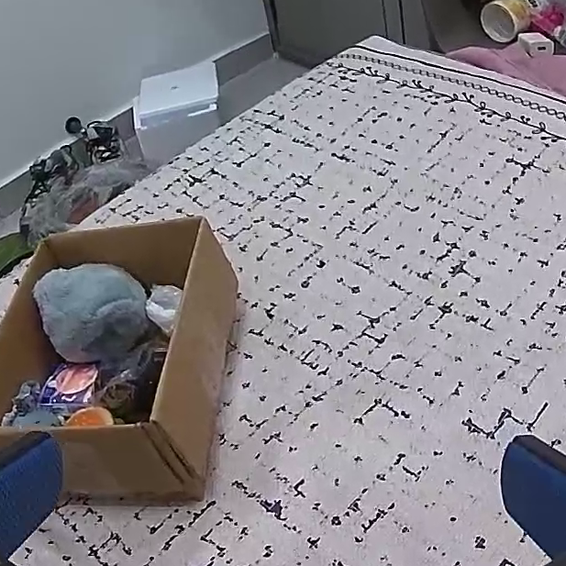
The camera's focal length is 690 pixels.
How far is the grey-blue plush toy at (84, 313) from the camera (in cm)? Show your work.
Physical size ≈ 8.3 cm
Endpoints: (41, 321), (145, 304)
Apparent size = √((145 − 41)² + (321 − 304)²) = 105 px
Depth = focal length × physical size ÷ apparent size = 690 × 8.3 ÷ 105 = 54.5 cm
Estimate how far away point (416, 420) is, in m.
0.45
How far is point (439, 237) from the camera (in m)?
0.59
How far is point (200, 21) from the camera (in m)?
1.74
